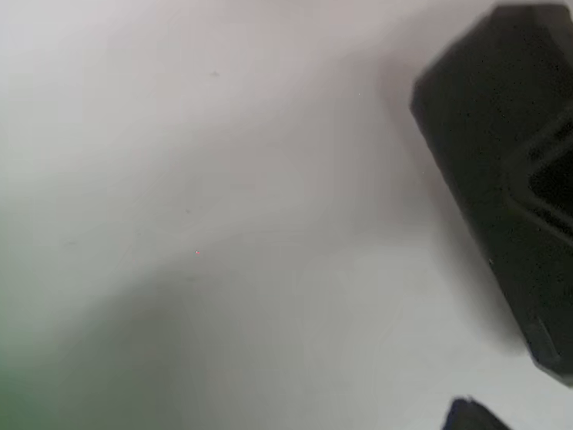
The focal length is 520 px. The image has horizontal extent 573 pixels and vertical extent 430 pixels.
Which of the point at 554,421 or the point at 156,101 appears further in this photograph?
the point at 156,101

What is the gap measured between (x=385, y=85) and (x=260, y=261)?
11.6cm

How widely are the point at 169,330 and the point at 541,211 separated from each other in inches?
5.72

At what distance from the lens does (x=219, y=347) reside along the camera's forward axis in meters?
0.225

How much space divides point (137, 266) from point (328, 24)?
17.1 cm

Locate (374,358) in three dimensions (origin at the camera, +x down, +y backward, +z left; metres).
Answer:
(0.053, -0.231, -0.033)

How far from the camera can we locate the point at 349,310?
9.33 inches

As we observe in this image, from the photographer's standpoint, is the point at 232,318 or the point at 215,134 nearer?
the point at 232,318

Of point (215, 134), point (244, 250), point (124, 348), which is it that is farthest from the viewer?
point (215, 134)

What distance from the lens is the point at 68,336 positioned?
220 millimetres

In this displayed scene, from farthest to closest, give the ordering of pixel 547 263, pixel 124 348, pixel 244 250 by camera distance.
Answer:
pixel 244 250, pixel 124 348, pixel 547 263

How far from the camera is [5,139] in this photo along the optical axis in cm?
25.8

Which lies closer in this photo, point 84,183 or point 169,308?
point 169,308

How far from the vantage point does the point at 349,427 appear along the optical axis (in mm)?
220

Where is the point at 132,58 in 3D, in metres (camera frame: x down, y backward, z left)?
(-0.085, -0.285, 0.090)

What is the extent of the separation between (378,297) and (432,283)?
24 mm

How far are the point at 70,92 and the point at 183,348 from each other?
0.485 feet

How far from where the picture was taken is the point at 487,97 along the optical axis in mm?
200

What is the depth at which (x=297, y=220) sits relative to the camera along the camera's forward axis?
0.828 feet

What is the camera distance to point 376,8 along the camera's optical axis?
310 mm

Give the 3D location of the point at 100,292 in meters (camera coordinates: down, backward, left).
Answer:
(0.032, -0.230, 0.084)

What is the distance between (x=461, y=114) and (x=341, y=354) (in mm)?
101

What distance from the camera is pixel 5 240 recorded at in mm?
235
